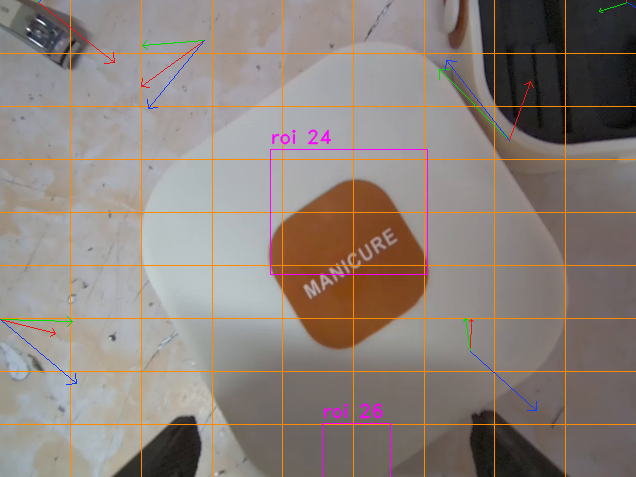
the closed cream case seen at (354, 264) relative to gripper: right: 0.7 cm, up: 4.6 cm and forward: 2.2 cm
